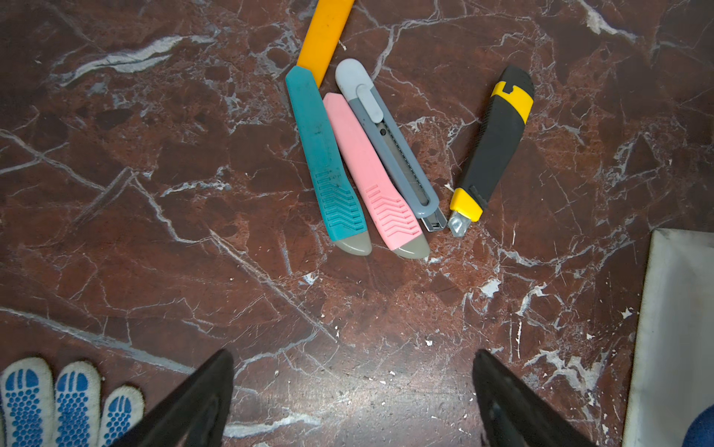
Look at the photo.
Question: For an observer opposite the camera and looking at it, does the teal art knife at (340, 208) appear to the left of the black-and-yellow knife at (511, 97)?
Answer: no

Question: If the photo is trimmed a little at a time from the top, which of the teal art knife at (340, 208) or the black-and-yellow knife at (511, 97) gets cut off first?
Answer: the black-and-yellow knife

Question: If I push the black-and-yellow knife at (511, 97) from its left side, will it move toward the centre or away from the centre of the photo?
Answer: away from the centre

